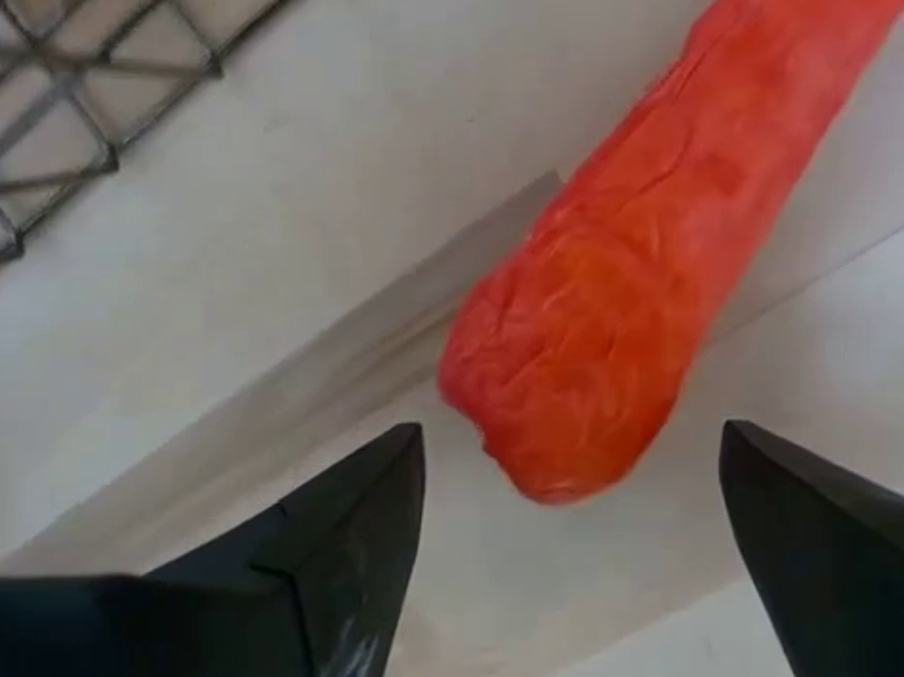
Input: i need the depth for the carrot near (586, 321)
(1) 5.2 cm
(2) 12.3 cm
(3) 3.4 cm
(4) 8.0 cm
Output: (4) 8.0 cm
